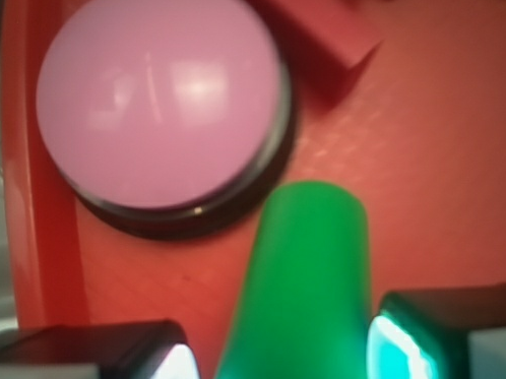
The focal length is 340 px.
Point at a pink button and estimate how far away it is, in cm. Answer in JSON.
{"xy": [160, 83], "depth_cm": 9.6}
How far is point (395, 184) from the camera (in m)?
0.13
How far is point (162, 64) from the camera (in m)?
0.10
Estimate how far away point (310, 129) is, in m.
0.13
